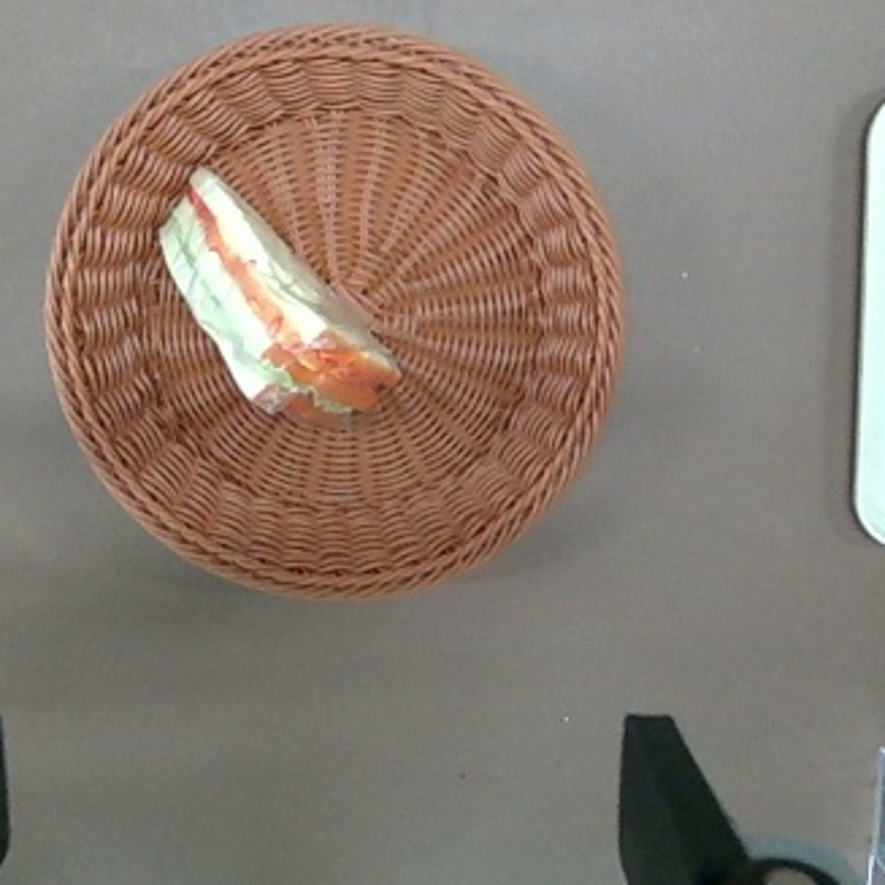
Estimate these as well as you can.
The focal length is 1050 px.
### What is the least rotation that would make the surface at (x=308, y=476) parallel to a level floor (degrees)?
~4 deg.

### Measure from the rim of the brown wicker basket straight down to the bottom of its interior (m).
~0.045m.

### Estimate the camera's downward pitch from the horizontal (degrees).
~76 deg.

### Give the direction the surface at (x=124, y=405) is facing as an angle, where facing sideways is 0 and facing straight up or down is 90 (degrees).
~33 deg.

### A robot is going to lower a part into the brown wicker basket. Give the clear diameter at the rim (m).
~0.274m.

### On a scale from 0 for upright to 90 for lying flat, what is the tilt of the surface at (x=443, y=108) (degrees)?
~31 deg.

